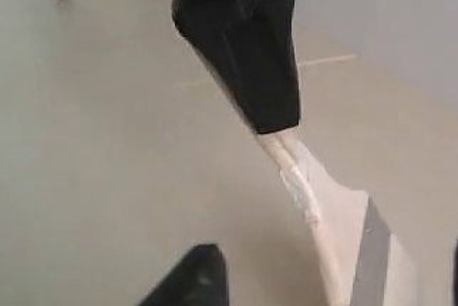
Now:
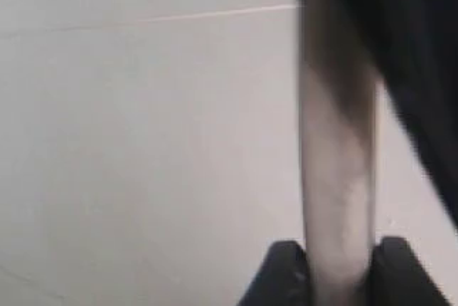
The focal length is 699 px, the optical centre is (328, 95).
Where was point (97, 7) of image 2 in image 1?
[130, 80]
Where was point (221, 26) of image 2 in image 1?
hidden
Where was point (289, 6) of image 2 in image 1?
hidden
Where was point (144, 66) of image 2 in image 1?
[168, 115]
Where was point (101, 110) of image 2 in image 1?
[142, 144]
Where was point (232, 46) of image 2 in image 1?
hidden
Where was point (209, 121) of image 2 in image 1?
[214, 146]
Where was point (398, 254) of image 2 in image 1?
on the gripper
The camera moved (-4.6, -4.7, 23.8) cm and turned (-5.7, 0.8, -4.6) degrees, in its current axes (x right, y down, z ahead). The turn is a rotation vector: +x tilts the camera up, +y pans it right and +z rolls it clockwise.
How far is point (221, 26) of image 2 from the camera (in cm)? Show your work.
In image 1: hidden, so can't triangulate
Depth by eye ≈ 63.7 cm
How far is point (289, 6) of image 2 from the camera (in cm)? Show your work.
In image 1: hidden, so can't triangulate
Depth by eye ≈ 69.6 cm
